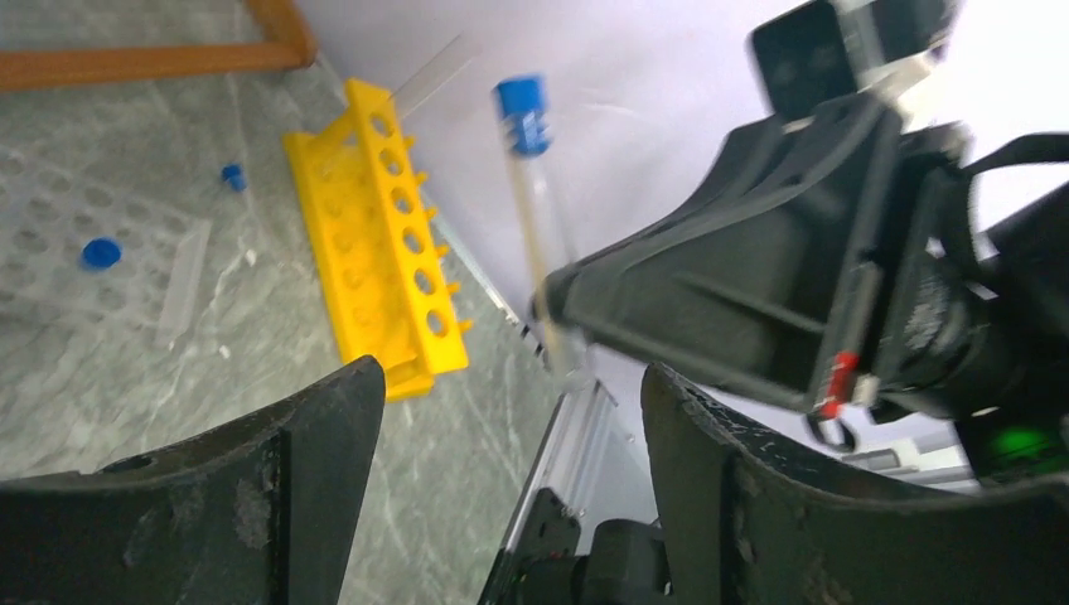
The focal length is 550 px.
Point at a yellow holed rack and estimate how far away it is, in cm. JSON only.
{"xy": [417, 337], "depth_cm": 37.3}
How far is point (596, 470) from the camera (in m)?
0.641
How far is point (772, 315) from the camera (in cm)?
16.0
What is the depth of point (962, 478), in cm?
57.7
